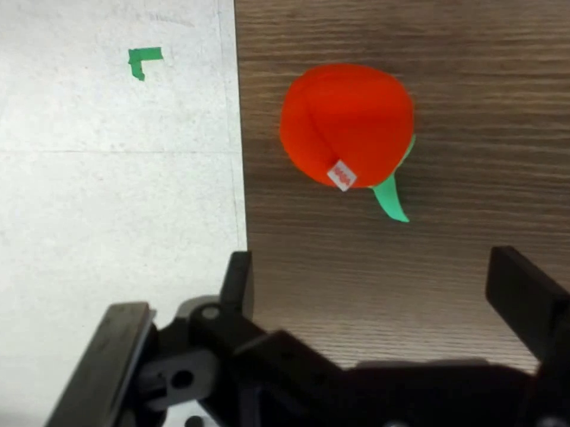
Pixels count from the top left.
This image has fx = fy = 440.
depth at the red toy @ (346, 121): 15.5 cm
depth at the spot at (351, 104): 15.5 cm
depth at the spot at (523, 25): 16.9 cm
depth at the spot at (357, 285): 22.6 cm
depth at the spot at (482, 214): 20.0 cm
depth at the spot at (551, 179): 18.8 cm
